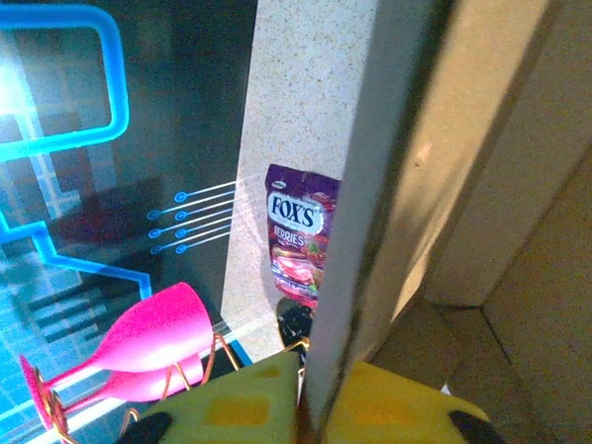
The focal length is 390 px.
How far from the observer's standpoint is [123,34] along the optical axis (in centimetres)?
35.1

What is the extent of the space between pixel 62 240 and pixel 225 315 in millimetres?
414

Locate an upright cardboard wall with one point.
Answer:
[380,185]

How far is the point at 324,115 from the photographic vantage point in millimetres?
381

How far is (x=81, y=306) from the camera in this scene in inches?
21.94

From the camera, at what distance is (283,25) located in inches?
15.13

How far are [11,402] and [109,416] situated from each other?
0.569 feet

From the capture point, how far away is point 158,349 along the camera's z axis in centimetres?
40.6

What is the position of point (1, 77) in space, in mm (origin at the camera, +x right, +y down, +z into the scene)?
(-241, -118, 320)

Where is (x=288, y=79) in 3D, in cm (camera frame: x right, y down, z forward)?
(-0.8, -14.8, 40.6)

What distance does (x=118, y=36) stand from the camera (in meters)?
0.35

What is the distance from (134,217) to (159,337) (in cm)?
17.5

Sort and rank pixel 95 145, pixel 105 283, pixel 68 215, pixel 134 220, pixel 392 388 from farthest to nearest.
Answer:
pixel 105 283, pixel 134 220, pixel 68 215, pixel 95 145, pixel 392 388

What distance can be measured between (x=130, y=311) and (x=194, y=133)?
219mm

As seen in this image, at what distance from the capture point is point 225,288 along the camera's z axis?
75.9 centimetres

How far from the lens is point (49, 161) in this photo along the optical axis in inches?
15.33

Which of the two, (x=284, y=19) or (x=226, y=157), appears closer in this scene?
(x=284, y=19)

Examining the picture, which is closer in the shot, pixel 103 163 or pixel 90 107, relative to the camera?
pixel 90 107
